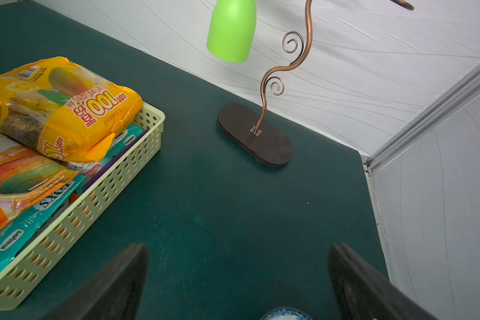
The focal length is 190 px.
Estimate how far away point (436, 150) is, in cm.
46.1
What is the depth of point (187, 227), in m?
0.326
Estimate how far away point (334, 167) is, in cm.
54.1
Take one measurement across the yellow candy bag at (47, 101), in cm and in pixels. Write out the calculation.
True size ≈ 14.4 cm
Opposite edges: (26, 146), (68, 59)
Apparent size = sqrt((68 - 26)^2 + (146 - 59)^2) = 97 px
